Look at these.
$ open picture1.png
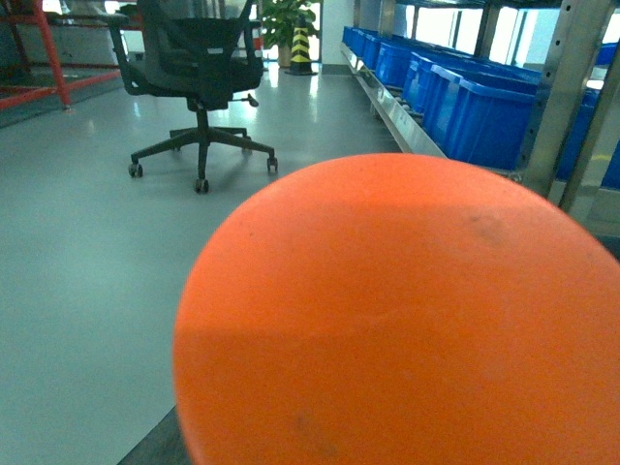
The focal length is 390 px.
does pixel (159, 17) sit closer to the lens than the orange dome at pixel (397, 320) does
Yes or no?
no
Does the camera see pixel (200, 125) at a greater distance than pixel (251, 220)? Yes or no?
yes
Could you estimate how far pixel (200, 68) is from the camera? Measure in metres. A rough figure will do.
1.42 m
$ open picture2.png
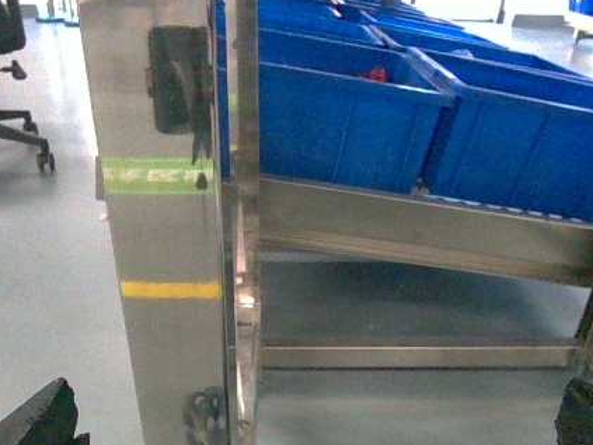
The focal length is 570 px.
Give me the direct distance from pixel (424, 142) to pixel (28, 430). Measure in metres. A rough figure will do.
0.84 m
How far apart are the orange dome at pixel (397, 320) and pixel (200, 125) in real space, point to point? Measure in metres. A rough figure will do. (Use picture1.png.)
1.86 m
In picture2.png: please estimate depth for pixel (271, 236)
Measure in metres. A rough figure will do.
0.88 m
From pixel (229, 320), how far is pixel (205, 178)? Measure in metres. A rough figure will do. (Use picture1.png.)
1.60 m
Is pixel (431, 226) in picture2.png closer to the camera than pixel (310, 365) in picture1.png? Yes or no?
no
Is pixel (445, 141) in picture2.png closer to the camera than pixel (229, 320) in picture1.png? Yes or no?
no
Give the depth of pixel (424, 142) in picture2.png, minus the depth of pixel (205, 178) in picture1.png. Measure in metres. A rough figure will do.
-0.72 m
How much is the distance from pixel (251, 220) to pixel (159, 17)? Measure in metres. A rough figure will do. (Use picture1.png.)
1.58 m
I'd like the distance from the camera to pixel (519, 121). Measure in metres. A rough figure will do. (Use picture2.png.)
0.86 m
